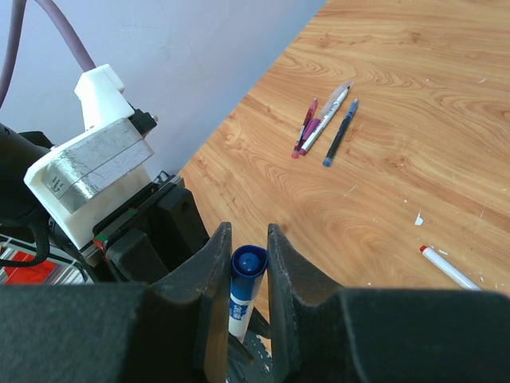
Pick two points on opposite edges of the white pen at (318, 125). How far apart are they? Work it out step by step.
Real size ≈ 14.7 cm
Endpoints: (301, 154), (348, 80)
Size in pixels = sqrt((348 - 301)^2 + (154 - 80)^2) = 88 px
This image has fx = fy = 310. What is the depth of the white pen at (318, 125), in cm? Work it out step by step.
Depth = focal length * real size / size in pixels = 310 * 14.7 / 88 = 51.8 cm
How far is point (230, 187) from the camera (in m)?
0.56
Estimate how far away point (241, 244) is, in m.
0.48
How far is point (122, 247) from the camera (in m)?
0.17
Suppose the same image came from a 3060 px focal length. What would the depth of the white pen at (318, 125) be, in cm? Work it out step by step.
Depth = focal length * real size / size in pixels = 3060 * 14.7 / 88 = 511.2 cm
